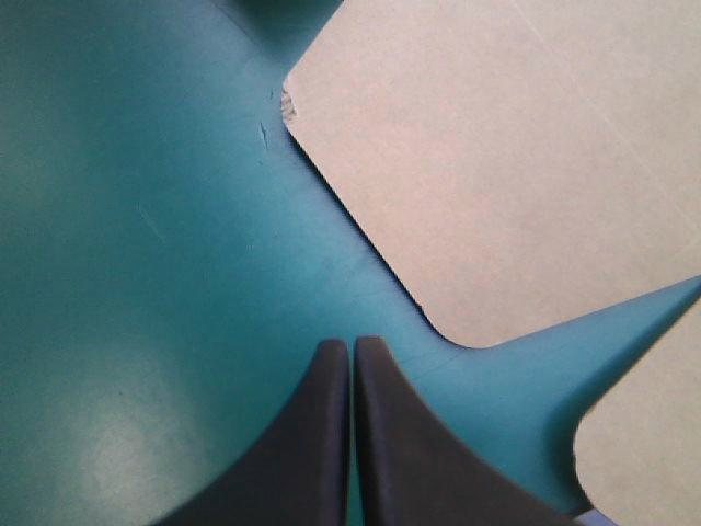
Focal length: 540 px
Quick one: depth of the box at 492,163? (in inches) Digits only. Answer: 8.2
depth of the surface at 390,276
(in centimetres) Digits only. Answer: 20.0
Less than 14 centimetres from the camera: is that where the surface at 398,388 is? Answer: Yep
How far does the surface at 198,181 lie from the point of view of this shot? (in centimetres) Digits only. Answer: 20.7
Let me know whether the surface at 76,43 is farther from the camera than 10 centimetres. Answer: Yep
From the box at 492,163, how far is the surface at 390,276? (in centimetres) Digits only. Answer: 5.9
